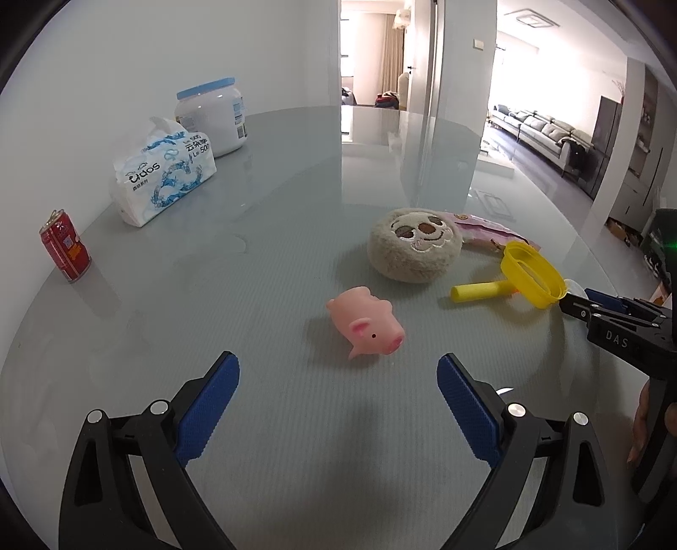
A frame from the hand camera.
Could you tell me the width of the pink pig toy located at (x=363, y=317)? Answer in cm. 3.1 cm
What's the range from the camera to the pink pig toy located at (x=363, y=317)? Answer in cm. 14.0 cm
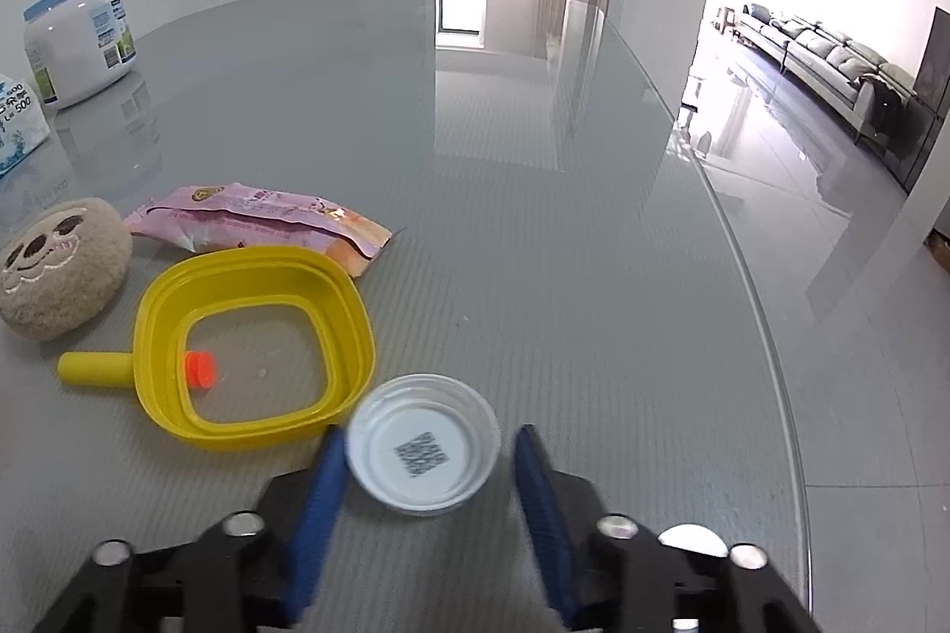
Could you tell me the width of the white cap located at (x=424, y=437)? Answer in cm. 4.0 cm
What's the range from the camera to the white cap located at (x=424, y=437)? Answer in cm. 12.5 cm
